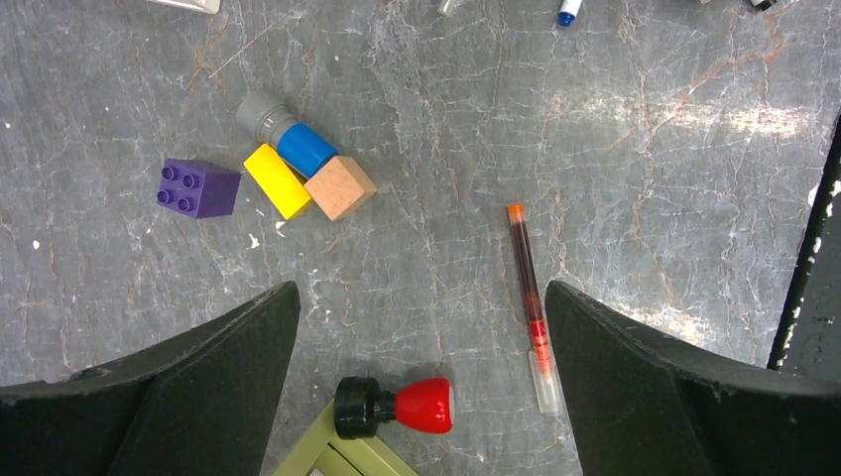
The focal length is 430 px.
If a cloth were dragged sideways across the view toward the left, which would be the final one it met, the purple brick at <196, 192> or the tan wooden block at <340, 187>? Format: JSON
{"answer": "the purple brick"}
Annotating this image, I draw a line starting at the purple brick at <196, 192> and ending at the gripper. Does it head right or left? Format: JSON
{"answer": "right"}
